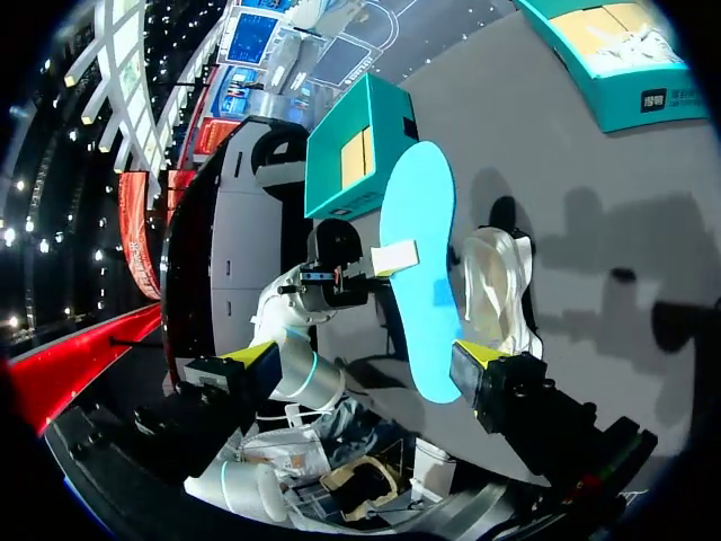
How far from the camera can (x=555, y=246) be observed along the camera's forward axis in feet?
0.906

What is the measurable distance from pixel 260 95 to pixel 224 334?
6315 millimetres

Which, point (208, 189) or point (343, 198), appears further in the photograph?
point (208, 189)

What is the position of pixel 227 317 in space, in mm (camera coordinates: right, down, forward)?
(-1435, 596, 2129)

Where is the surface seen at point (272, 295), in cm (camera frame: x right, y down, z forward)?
(-16.0, 6.2, 38.4)

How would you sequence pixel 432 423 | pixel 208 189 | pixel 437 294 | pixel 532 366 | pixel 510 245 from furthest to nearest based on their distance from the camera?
pixel 208 189 > pixel 432 423 > pixel 510 245 > pixel 437 294 > pixel 532 366

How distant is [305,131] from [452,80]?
301.3cm

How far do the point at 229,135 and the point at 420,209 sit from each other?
3.019 m

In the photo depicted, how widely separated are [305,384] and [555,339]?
0.399 m

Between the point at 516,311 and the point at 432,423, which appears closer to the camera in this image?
the point at 516,311

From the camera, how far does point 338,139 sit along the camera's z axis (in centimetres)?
75.0

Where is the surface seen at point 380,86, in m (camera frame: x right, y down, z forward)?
(0.035, -0.417, 0.465)

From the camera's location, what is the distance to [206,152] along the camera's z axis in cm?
481.7

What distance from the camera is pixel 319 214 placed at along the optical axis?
68.7 cm

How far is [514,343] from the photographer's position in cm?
25.3

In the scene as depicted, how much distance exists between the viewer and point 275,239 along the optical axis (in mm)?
2533

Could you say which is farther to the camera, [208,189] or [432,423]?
[208,189]

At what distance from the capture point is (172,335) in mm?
1831

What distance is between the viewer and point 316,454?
101.1 cm

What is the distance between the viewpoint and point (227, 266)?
218.4 cm

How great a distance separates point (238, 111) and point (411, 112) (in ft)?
23.333

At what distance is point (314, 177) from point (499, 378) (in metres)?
0.783

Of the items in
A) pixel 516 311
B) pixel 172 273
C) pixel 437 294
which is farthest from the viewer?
pixel 172 273
